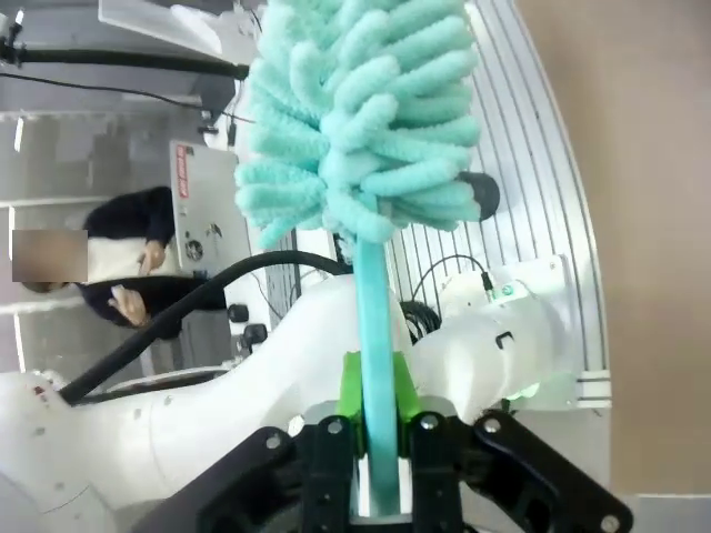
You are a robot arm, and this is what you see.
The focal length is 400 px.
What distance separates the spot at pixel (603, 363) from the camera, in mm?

484 mm

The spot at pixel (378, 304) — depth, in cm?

11.1 cm

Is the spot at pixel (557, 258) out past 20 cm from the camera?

yep

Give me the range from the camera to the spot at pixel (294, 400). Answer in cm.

27.4 cm

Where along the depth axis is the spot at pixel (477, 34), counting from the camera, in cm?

58.7 cm

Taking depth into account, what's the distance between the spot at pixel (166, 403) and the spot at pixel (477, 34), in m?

0.702 m

